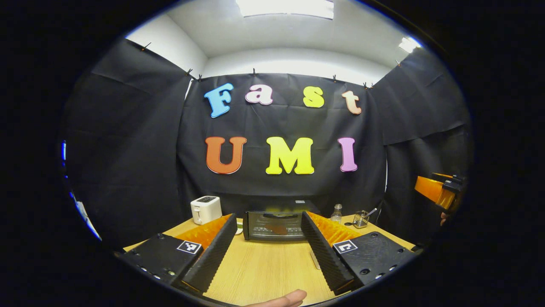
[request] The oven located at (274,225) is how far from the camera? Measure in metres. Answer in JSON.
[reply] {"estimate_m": 0.522}
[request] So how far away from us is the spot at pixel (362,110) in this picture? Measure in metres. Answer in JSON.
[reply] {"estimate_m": 0.985}
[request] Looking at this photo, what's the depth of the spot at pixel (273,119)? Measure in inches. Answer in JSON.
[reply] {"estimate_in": 36.9}
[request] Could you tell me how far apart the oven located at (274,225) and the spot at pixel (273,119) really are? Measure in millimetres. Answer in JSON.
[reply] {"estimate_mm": 765}
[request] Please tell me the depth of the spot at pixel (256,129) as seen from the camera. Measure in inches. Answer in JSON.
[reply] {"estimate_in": 36.5}
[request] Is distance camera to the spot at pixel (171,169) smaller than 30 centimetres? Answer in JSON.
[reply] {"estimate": false}
